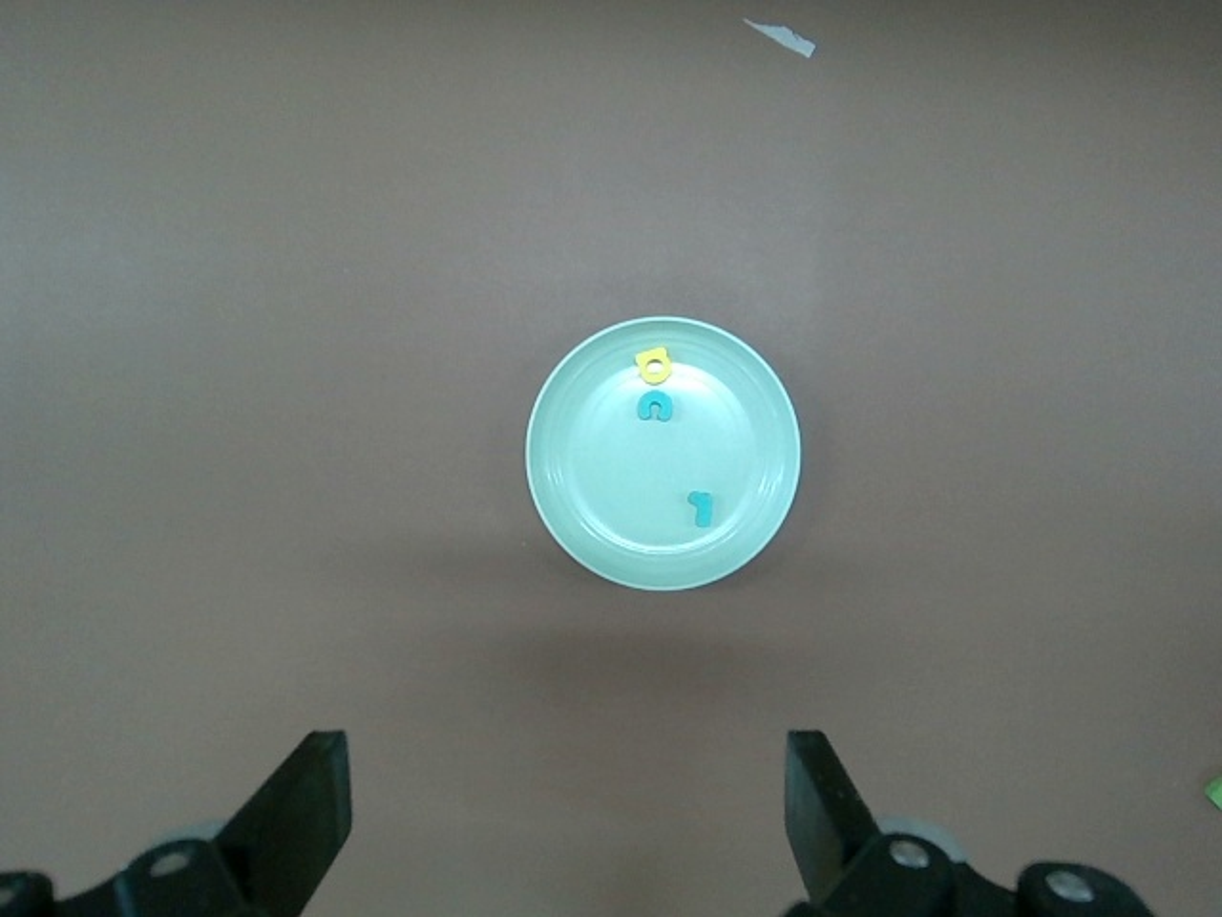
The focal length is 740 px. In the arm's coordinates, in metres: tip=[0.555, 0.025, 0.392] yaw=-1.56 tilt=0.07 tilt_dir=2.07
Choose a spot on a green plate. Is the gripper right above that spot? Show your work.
Green plate: pixel (594, 488)
Where the gripper would land: (636, 486)
Error right in the picture ≈ -0.031 m
Error up in the picture ≈ -0.001 m
Picture right, in the arm's axes = (cos(yaw), sin(yaw)) = (cos(-1.56), sin(-1.56)) = (0.011, -1.000)
Picture up, in the arm's axes = (-sin(yaw), cos(yaw)) = (1.000, 0.011)
Move = error right * picture right + error up * picture up = -0.031 * (0.011, -1.000) + (-0.001) * (1.000, 0.011) = (-0.001, 0.031) m
Target = tip + move = (0.555, 0.025) + (-0.001, 0.031) = (0.554, 0.056) m
Distance to move = sqrt((-0.001)^2 + 0.031^2) = 0.031 m
Lined up (within 0.02 m)? 0.031 >= 0.02, so no
